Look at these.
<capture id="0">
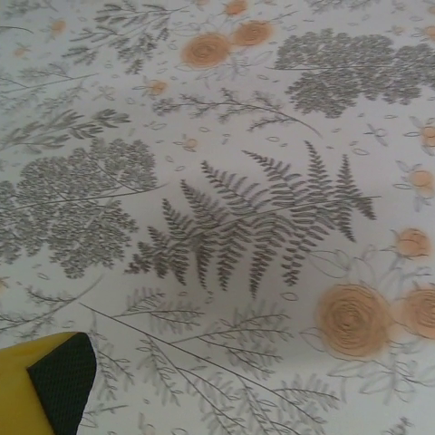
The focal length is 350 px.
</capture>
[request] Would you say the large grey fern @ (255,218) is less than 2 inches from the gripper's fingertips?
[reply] no
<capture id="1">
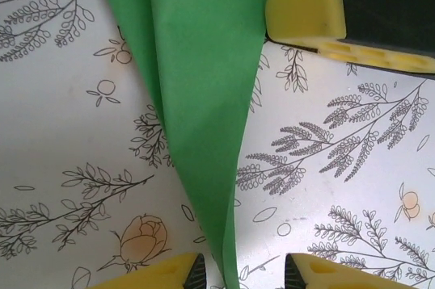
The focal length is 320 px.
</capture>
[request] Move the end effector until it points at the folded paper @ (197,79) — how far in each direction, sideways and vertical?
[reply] left by 0.7 inches; up by 1.8 inches
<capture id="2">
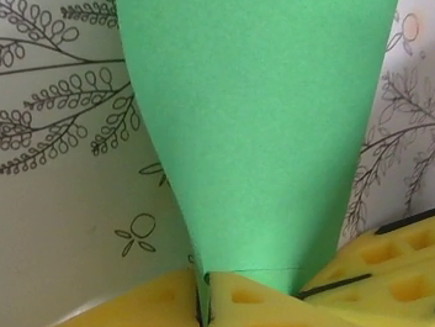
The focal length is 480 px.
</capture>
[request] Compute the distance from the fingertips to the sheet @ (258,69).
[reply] about 2.0 inches
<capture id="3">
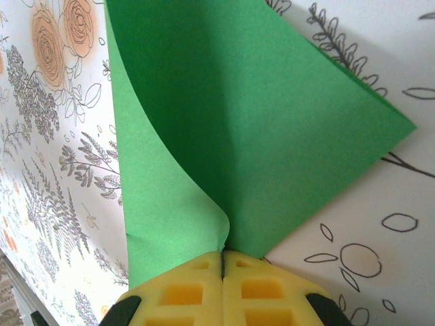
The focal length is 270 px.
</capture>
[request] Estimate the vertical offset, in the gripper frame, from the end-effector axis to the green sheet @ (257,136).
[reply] up by 1.9 inches
